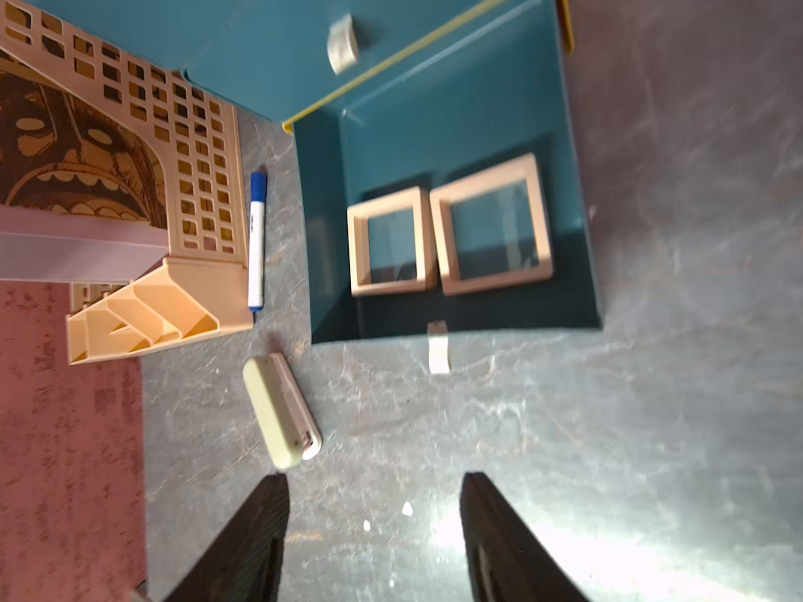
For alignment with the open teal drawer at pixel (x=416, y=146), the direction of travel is right.
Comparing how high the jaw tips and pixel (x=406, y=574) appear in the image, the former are higher.
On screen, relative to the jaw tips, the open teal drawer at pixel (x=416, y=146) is higher.
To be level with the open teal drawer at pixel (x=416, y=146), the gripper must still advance 230 millimetres.
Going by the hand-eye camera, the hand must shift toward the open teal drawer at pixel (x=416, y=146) up.
